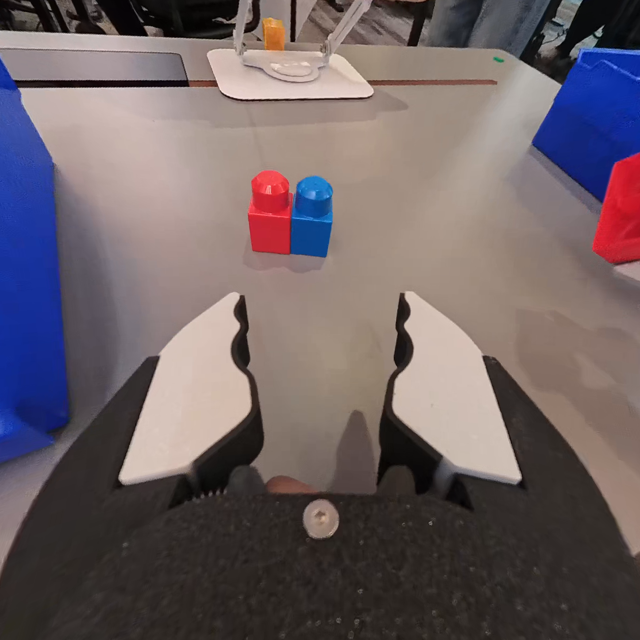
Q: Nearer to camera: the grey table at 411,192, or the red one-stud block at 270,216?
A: The red one-stud block.
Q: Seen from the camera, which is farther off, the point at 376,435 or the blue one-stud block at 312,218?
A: The blue one-stud block at 312,218.
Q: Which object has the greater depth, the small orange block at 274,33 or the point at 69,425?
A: The small orange block at 274,33.
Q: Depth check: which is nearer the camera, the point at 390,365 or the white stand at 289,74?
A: The point at 390,365.
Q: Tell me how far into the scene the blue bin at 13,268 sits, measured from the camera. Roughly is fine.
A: 0.15 meters.
